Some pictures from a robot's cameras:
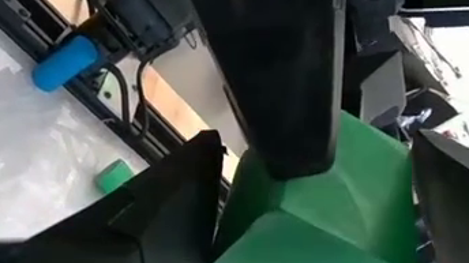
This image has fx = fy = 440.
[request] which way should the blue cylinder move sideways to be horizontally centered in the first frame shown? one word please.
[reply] Right.
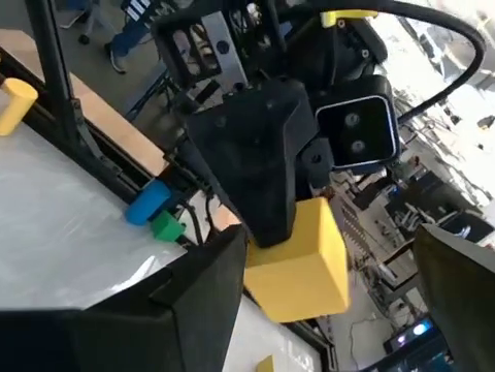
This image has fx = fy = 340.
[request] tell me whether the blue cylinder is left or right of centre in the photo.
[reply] Left.
